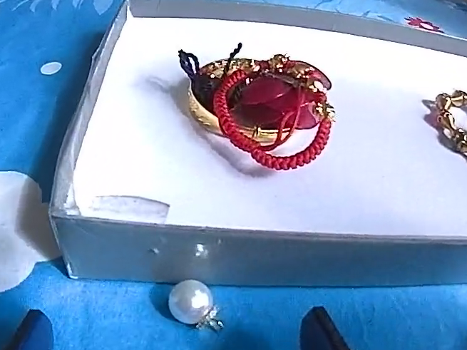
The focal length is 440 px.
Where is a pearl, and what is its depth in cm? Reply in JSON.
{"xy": [188, 302], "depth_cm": 13.4}
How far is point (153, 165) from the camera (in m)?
0.185
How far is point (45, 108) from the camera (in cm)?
21.8
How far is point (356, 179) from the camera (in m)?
0.185
